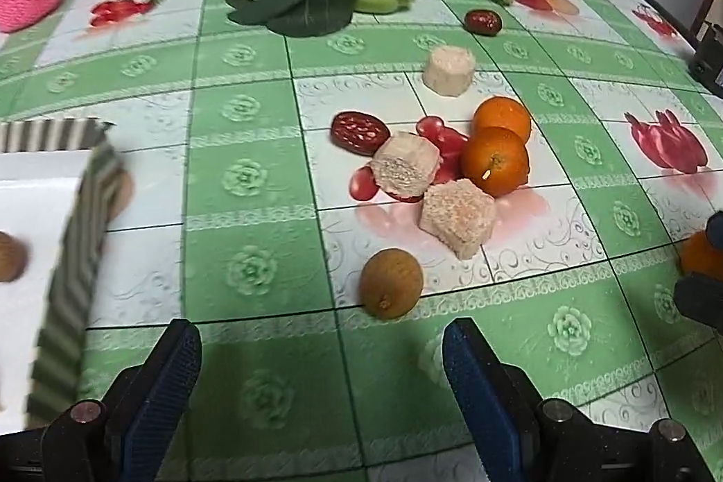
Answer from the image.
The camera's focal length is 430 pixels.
If the white striped-rim box at (72, 244) were pushed directly toward the centre of the photo, which way would it move in the image, left or right?
right
Hooking the white striped-rim box at (72, 244) and towing it leftward across the picture would take it which way, toward the centre or away from the centre?
away from the centre
